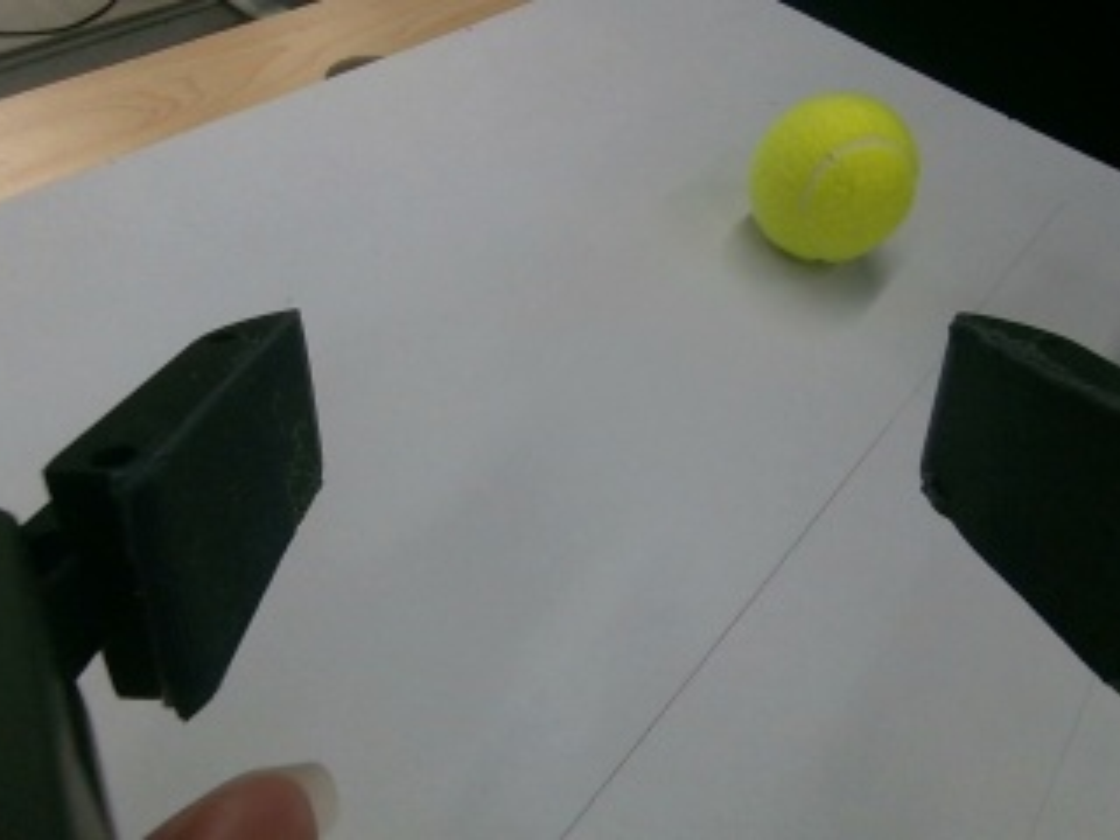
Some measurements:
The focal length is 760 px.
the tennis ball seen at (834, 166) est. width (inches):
2.4
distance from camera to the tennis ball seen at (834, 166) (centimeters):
28.5
